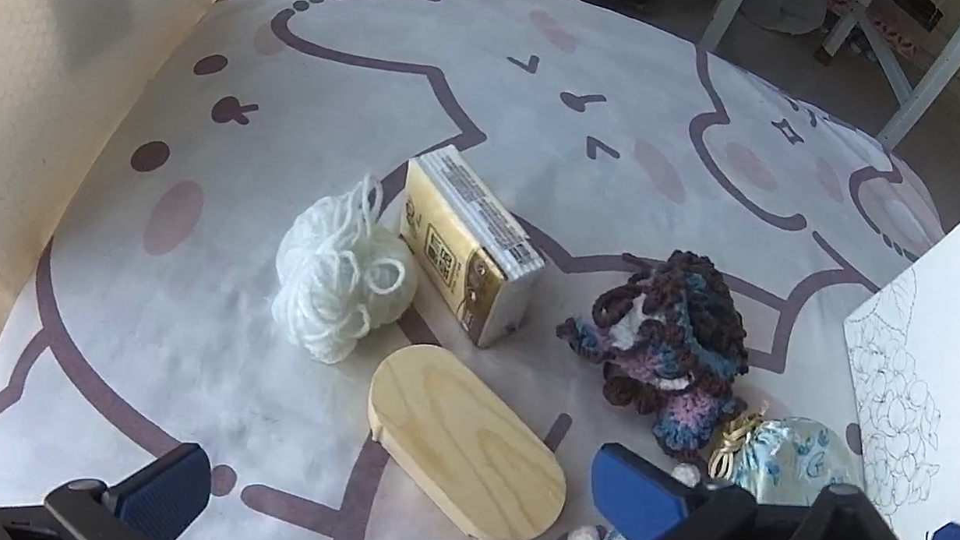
need width of the oval wooden block
[inches] Number only. 1.8
real length of the oval wooden block (inches)? Number only. 3.6
Which one is closer up, the oval wooden block or the cartoon-print cloth @ (326, 70)? oval wooden block
Can you measure the cartoon-print cloth @ (326, 70) to the oval wooden block @ (439, 421) (inches)? Number only. 9.6
